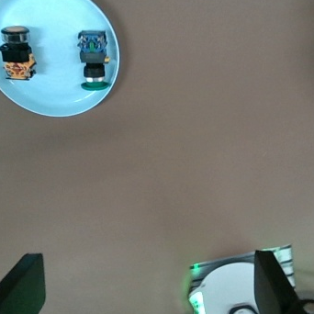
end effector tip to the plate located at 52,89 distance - 411 mm.
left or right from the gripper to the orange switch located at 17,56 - Left.
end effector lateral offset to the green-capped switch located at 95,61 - 95 mm to the left.
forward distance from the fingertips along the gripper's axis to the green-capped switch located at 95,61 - 322 mm.
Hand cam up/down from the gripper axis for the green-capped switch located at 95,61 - Up.
